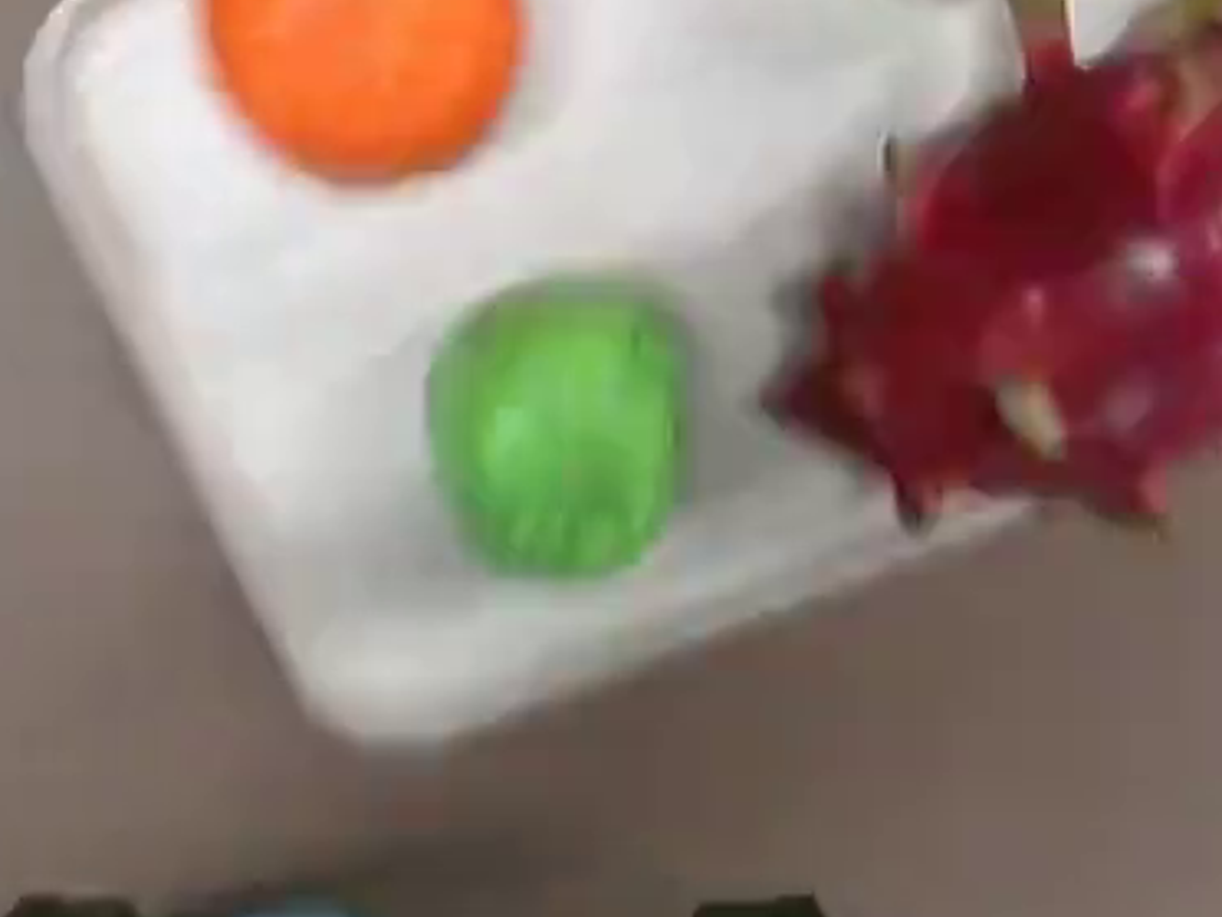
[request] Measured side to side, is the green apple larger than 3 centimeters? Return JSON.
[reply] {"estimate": true}
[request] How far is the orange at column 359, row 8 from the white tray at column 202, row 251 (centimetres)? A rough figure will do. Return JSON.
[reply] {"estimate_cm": 10}
